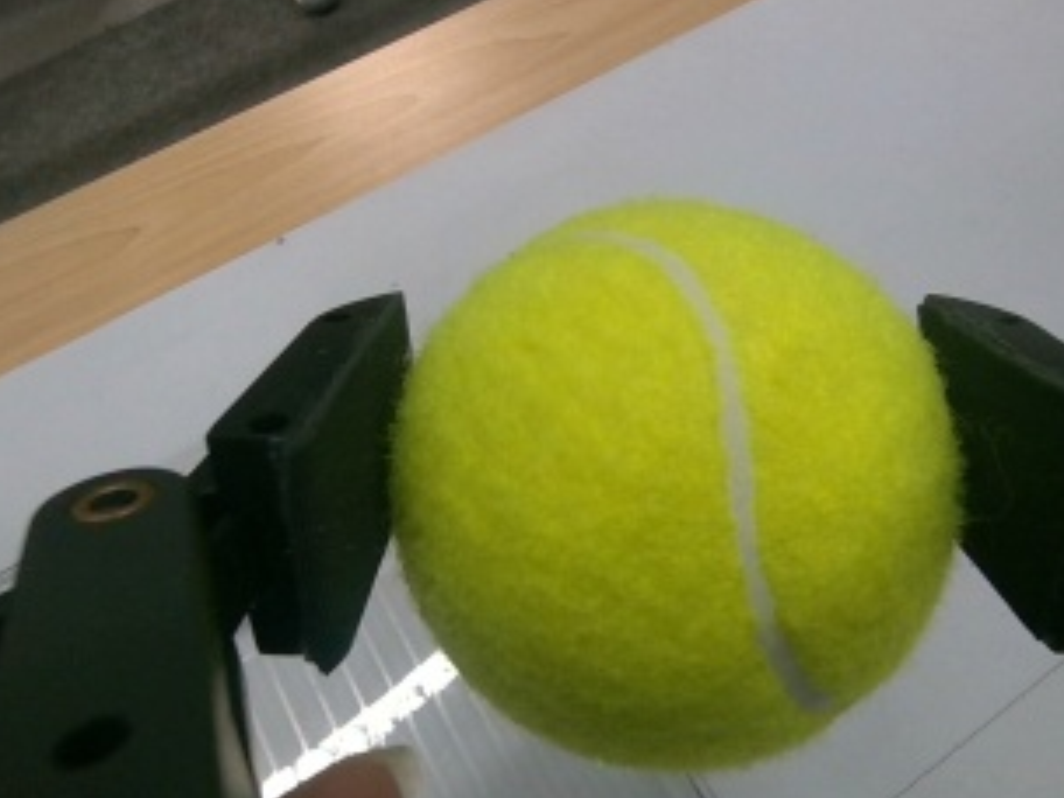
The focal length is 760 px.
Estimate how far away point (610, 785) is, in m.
0.230
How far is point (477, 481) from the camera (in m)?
0.084
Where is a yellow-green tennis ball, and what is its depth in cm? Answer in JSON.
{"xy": [677, 474], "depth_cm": 7.7}
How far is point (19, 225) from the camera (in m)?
0.351
